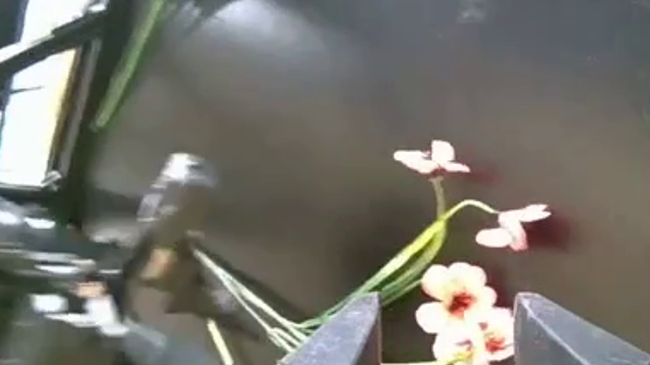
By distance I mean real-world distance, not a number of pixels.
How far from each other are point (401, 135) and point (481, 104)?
5.6 cm

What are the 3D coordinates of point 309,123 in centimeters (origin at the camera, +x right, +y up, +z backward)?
(-0.9, 4.0, -39.2)

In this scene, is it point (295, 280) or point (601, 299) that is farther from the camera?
point (295, 280)

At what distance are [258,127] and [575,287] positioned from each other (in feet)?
0.909

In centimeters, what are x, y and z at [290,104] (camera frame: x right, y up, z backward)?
(-2.3, 5.5, -41.0)

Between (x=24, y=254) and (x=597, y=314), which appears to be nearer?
(x=597, y=314)

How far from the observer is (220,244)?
0.458 meters

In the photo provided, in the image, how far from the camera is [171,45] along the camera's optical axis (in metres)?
0.569

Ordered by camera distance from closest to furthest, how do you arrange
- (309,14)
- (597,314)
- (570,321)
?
1. (570,321)
2. (597,314)
3. (309,14)

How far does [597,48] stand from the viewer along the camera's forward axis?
23.9cm

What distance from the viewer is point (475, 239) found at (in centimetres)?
27.4

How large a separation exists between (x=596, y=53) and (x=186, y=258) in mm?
228

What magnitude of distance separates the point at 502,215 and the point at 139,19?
49.2cm

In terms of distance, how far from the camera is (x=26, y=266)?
27.4 centimetres

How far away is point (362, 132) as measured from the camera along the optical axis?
0.350 m

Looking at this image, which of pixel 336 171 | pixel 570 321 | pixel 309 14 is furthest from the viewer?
pixel 309 14

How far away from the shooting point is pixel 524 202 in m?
0.256

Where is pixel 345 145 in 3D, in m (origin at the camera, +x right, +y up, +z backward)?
(0.014, 0.023, -0.361)

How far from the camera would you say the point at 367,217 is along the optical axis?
336mm

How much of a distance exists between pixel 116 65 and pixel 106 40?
2.9cm

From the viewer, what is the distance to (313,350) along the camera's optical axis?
7.7cm

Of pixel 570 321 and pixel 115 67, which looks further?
pixel 115 67

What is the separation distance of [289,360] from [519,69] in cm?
23.4
